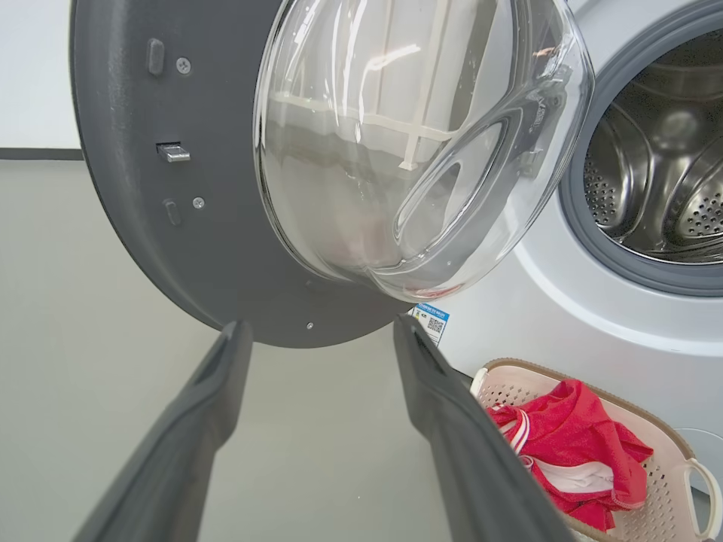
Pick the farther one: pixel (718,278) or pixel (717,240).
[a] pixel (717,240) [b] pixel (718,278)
a
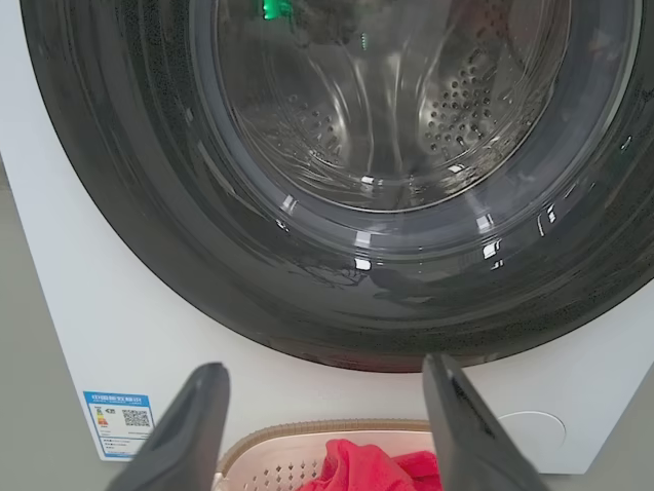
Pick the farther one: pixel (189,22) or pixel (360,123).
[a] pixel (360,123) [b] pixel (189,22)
a
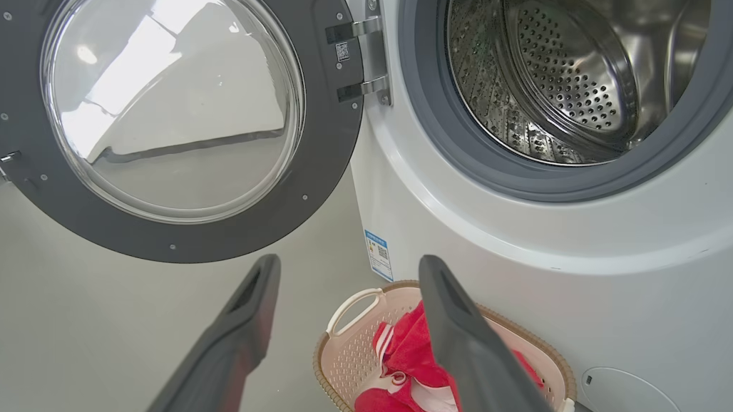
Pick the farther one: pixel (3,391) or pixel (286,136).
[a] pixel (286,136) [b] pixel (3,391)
b
